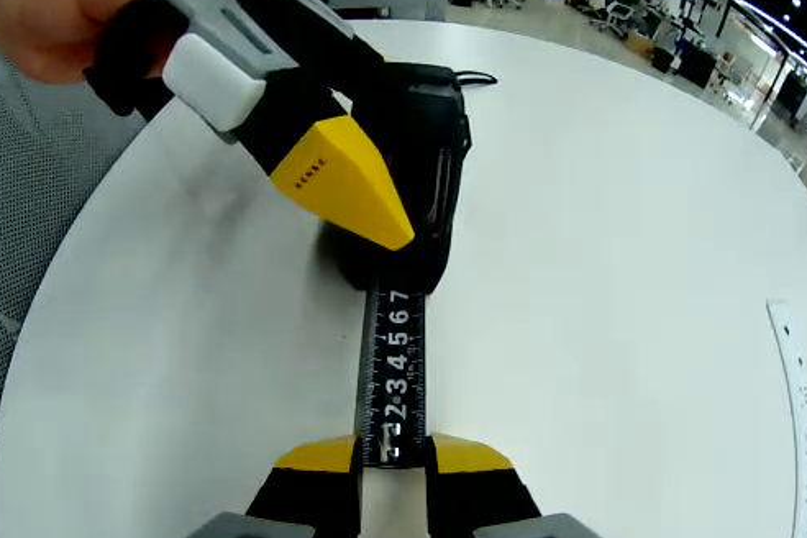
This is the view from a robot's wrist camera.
camera-to-tape measure at column 392, row 378 distance (centimeters) = 11.8
breadth of the tape measure at column 392, row 378 (centimeters) = 2.3
